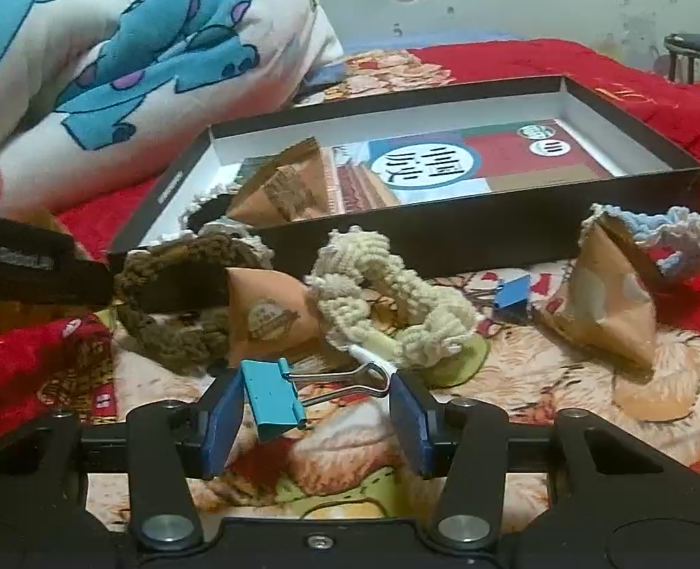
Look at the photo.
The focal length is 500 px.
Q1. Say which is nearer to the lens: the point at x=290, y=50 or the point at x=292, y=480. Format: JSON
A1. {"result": "point at x=292, y=480"}

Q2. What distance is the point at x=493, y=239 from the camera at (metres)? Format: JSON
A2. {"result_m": 0.235}

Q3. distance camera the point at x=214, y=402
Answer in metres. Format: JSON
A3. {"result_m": 0.108}

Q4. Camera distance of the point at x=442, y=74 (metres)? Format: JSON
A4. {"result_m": 0.596}

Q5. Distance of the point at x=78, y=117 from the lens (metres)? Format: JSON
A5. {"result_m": 0.416}

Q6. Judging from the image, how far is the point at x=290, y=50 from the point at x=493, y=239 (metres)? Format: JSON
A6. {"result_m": 0.389}

